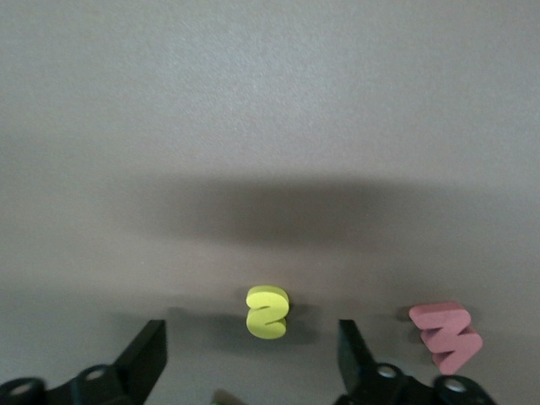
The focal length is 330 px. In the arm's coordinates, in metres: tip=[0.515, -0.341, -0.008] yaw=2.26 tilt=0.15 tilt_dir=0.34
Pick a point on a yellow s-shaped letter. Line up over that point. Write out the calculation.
Yellow s-shaped letter: pixel (267, 312)
Going straight down, the gripper lands at: (252, 329)
Offset right in the picture ≈ 0.009 m
Offset up in the picture ≈ 0.014 m
Picture right, in the arm's axes = (cos(yaw), sin(yaw)) = (cos(2.26), sin(2.26)) = (-0.636, 0.772)
Picture up, in the arm's axes = (-sin(yaw), cos(yaw)) = (-0.772, -0.636)
Move = offset right × picture right + offset up × picture up = 0.009 × (-0.636, 0.772) + 0.014 × (-0.772, -0.636) = (-0.017, -0.002) m
New position = tip + move = (0.515, -0.341) + (-0.017, -0.002) = (0.498, -0.343) m
Length of the move = √((-0.017)² + (-0.002)²) = 0.017 m
Lined up to begin with (within 0.02 m)? 0.017 < 0.02, so yes
